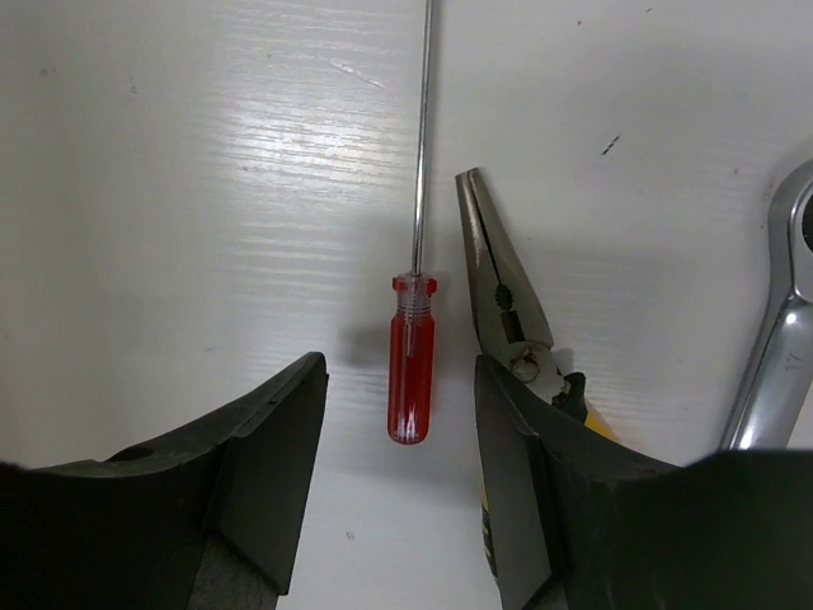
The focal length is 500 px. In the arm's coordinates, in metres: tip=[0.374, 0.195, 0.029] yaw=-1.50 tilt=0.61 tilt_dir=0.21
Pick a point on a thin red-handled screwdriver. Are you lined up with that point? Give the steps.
Thin red-handled screwdriver: at (412, 375)
Going straight down, the gripper lands at: (399, 362)
Error right in the picture ≈ 0.004 m
Error up in the picture ≈ -0.004 m
Picture right, in the arm's axes = (cos(yaw), sin(yaw)) = (cos(-1.50), sin(-1.50)) = (0.071, -0.997)
Picture up, in the arm's axes = (-sin(yaw), cos(yaw)) = (0.997, 0.071)
Move = error right × picture right + error up × picture up = 0.004 × (0.071, -0.997) + (-0.004) × (0.997, 0.071) = (-0.004, -0.004) m
Target = tip + move = (0.374, 0.195) + (-0.004, -0.004) = (0.370, 0.191) m
Length of the move = √((-0.004)² + (-0.004)²) = 0.006 m
Lined up (within 0.02 m)? 0.006 < 0.02, so yes
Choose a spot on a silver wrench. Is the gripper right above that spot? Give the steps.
Silver wrench: at (772, 356)
Going straight down, the gripper lands at: (399, 362)
Error right in the picture ≈ 0.113 m
Error up in the picture ≈ 0.002 m
Picture right, in the arm's axes = (cos(yaw), sin(yaw)) = (cos(-1.50), sin(-1.50)) = (0.071, -0.997)
Picture up, in the arm's axes = (-sin(yaw), cos(yaw)) = (0.997, 0.071)
Move = error right × picture right + error up × picture up = 0.113 × (0.071, -0.997) + 0.002 × (0.997, 0.071) = (0.010, -0.113) m
Target = tip + move = (0.374, 0.195) + (0.010, -0.113) = (0.384, 0.082) m
Length of the move = √(0.010² + (-0.113)²) = 0.113 m
Lined up (within 0.02 m)? 0.113 ≥ 0.02, so no
